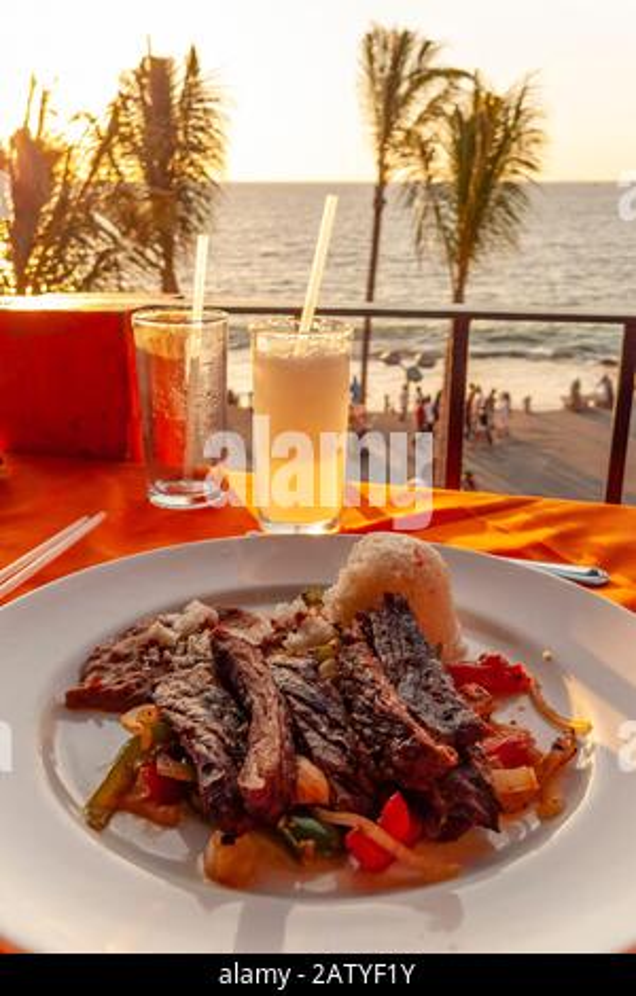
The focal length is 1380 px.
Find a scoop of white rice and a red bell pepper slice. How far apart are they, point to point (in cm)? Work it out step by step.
Scoop of white rice: pixel (399, 579), depth ≈ 75.2 cm
Red bell pepper slice: pixel (492, 674), depth ≈ 71.0 cm
Difference in the image plane ≈ 6.5 cm
Depth difference = 75.2 - 71.0 = 4.2 cm
Total distance = sqrt(difference in the image plane^2 + depth difference^2) = sqrt(6.5^2 + 4.2^2) = 7.7 cm
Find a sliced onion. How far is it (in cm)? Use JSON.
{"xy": [391, 844], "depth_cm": 59.0}
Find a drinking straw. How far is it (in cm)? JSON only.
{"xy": [196, 350], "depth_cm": 90.3}
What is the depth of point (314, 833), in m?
0.595
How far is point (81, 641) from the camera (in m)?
0.729
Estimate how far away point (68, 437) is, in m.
1.001
